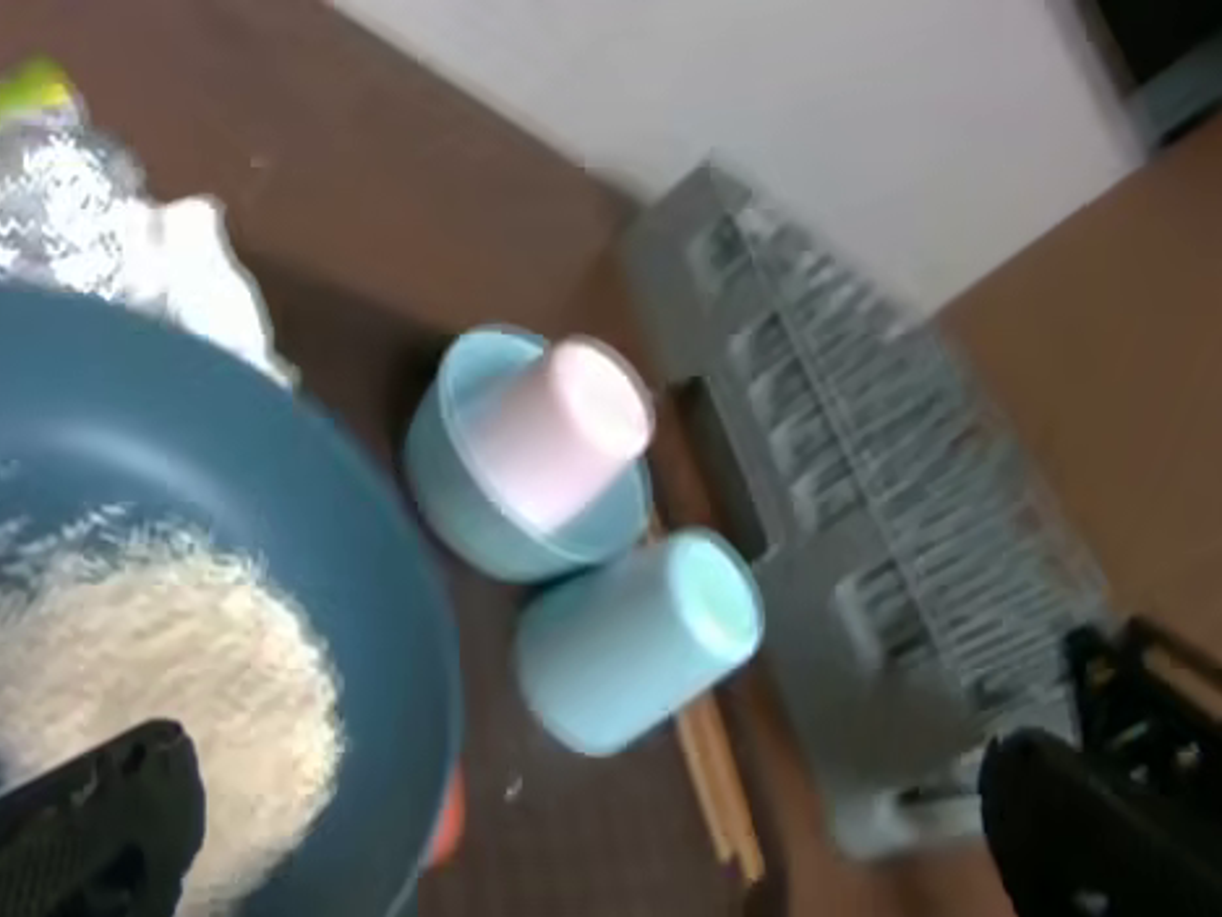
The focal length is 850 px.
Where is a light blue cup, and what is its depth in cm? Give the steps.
Pixel: (638, 641)
Edge pixels: (527, 708), (745, 563)
Span in the image = √((745 − 527)² + (708 − 563)²) = 262 px
Real span ≈ 10.8 cm
Depth = focal length × real span ÷ span in the image = 850 × 10.8 ÷ 262 = 35.0 cm
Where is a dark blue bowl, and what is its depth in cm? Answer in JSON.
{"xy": [11, 393], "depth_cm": 24.5}
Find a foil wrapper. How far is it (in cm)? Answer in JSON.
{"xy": [61, 212], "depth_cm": 27.4}
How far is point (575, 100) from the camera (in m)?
0.679
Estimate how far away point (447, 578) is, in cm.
35.3
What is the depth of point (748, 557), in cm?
53.9
